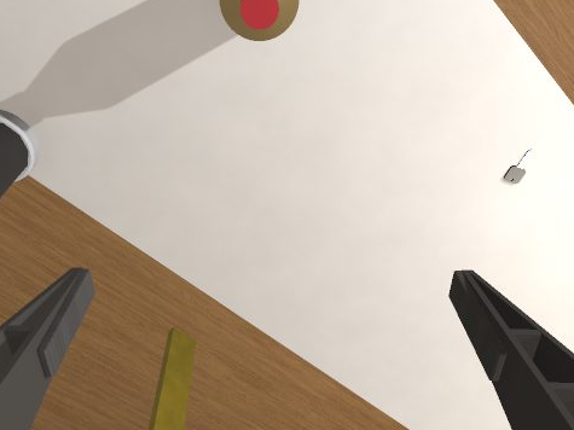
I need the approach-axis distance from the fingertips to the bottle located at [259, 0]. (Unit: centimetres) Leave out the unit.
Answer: 29.0
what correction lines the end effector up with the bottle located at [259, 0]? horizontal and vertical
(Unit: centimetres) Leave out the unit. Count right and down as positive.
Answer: (-1.0, -4.1)
